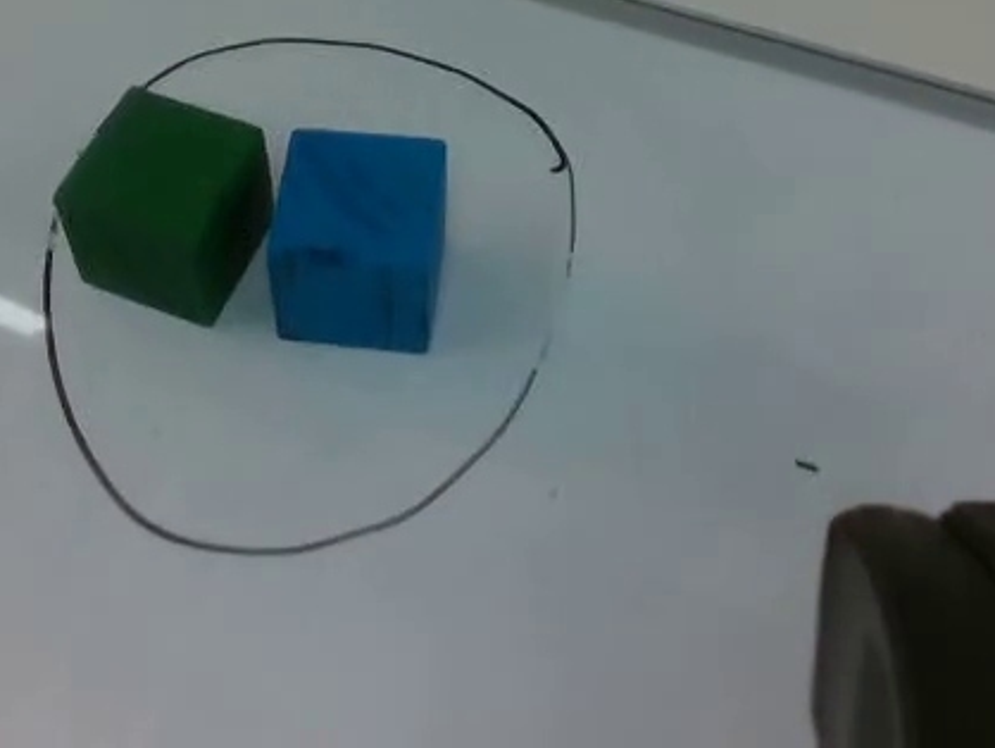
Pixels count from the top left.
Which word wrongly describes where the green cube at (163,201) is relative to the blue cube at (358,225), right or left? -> Right
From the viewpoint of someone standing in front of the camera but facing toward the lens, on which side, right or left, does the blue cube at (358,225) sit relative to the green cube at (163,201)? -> Left
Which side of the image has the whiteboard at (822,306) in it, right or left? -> Right
